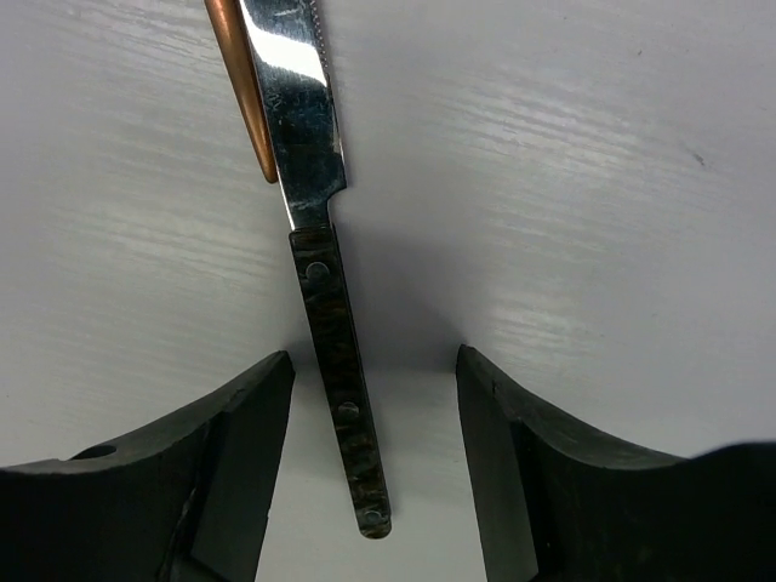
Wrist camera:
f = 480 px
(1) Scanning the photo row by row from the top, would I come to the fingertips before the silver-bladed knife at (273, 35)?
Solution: no
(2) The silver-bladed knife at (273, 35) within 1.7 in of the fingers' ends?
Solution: no
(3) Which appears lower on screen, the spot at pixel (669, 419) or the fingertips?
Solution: the spot at pixel (669, 419)
